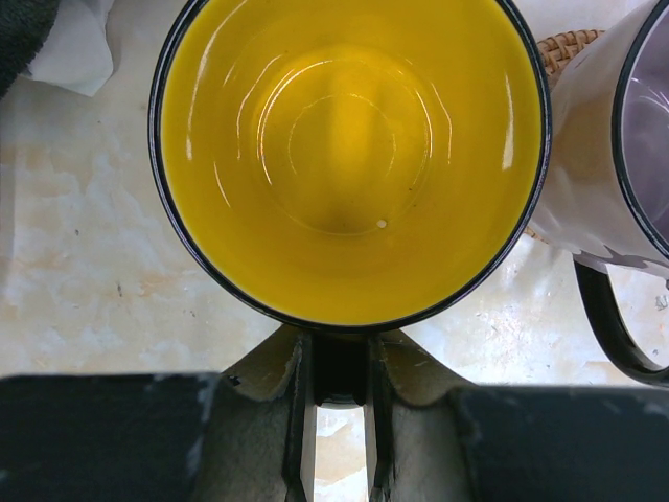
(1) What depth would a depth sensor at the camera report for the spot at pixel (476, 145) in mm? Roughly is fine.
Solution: 112 mm
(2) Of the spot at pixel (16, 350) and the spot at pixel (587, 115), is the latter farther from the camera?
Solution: no
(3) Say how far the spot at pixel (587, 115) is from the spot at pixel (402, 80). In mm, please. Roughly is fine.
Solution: 54 mm
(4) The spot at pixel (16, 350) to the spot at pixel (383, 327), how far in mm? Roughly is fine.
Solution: 207 mm
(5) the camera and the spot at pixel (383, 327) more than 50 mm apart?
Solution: yes
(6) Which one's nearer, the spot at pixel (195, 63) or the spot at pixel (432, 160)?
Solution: the spot at pixel (195, 63)
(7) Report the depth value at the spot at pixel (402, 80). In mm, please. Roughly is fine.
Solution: 129 mm
